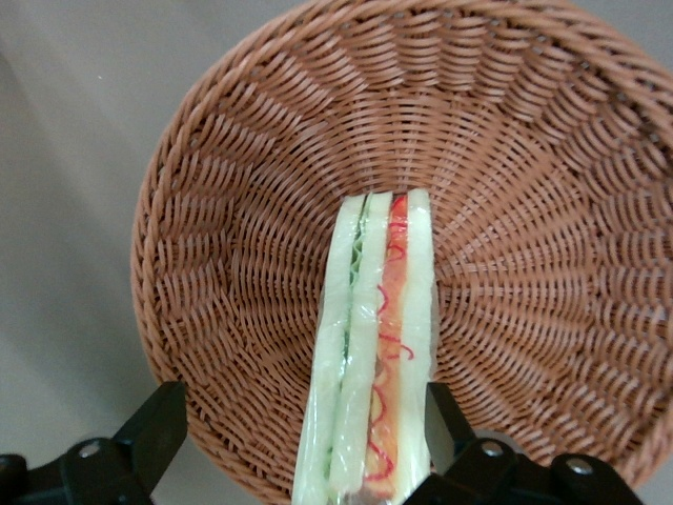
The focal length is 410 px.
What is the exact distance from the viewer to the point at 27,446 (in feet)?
1.077

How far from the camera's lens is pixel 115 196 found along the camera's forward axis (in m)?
0.273

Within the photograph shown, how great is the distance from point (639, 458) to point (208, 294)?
247mm

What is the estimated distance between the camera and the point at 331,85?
0.708ft

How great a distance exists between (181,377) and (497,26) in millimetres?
246

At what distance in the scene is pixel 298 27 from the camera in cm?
18.4

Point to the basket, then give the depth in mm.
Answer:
(264,158), 242 mm

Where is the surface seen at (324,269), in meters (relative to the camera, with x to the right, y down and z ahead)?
(-0.009, 0.007, 0.246)

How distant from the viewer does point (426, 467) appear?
0.500 feet

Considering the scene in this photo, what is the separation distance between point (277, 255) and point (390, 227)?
0.273ft

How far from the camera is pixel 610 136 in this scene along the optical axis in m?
0.189

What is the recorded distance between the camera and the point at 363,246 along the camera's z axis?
0.200 m

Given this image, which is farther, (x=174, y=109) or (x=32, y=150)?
(x=32, y=150)

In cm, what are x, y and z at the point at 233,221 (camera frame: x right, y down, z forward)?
(-6.6, -2.3, 25.5)

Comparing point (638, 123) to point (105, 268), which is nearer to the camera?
point (638, 123)

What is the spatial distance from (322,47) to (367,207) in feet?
0.262

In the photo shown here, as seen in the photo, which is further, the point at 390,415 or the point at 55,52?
the point at 55,52

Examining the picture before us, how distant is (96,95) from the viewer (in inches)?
10.29
